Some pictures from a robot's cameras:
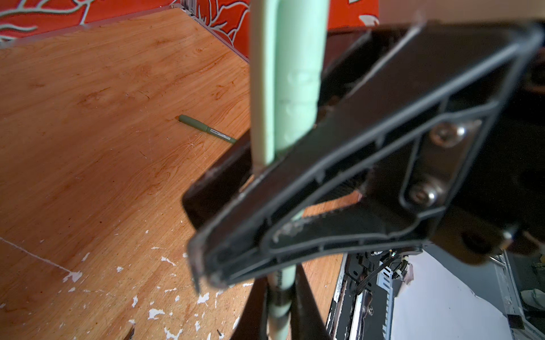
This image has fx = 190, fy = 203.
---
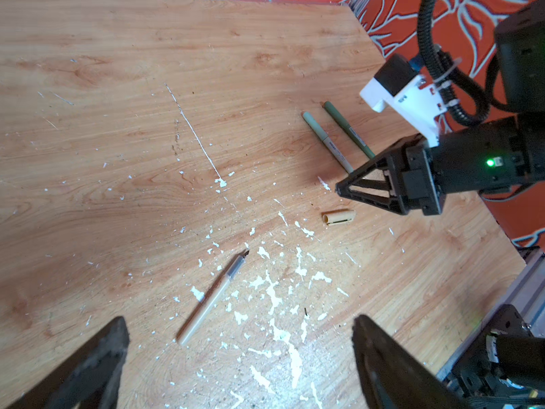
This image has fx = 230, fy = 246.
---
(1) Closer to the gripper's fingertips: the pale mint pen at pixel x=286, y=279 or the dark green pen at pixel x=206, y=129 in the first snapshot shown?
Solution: pale mint pen
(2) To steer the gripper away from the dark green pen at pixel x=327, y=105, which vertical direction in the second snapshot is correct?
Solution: down
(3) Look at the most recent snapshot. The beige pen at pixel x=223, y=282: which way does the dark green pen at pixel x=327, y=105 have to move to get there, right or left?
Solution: left
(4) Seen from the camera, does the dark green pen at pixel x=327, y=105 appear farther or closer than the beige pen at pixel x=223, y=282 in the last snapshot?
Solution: farther
